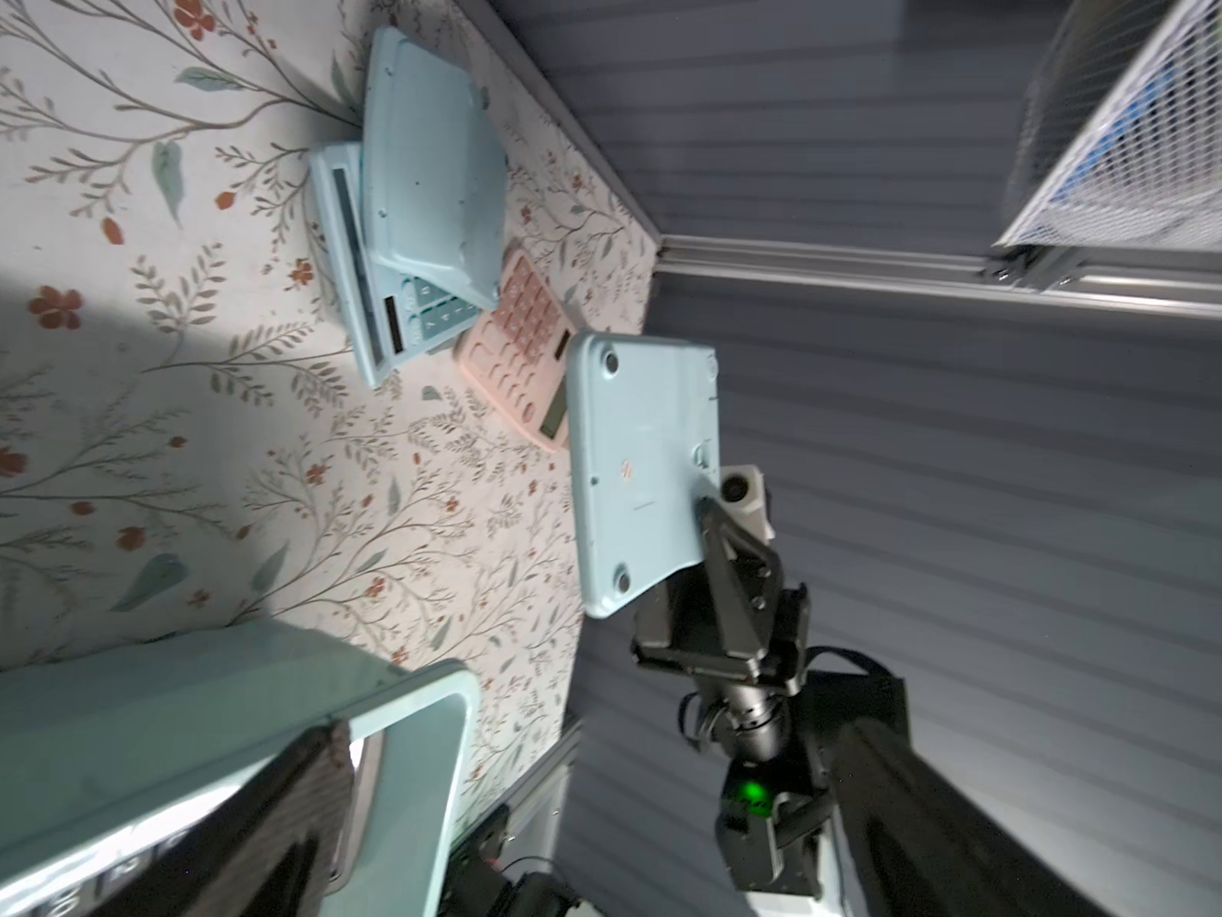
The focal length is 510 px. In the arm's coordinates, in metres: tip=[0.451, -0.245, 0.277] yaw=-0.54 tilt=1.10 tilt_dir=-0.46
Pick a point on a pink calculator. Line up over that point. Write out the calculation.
Pink calculator: at (513, 345)
Going straight down, the gripper lands at: (15, 477)
Error right in the picture ≈ 0.306 m
Error up in the picture ≈ -0.003 m
Picture right, in the arm's axes = (cos(yaw), sin(yaw)) = (cos(-0.54), sin(-0.54)) = (0.858, -0.514)
Picture up, in the arm's axes = (-sin(yaw), cos(yaw)) = (0.514, 0.858)
Move = error right × picture right + error up × picture up = 0.306 × (0.858, -0.514) + (-0.003) × (0.514, 0.858) = (0.261, -0.160) m
New position = tip + move = (0.451, -0.245) + (0.261, -0.160) = (0.712, -0.405) m
Distance to move = √(0.261² + (-0.160)²) = 0.306 m
Lined up to begin with (within 0.02 m)? 0.306 ≥ 0.02, so no
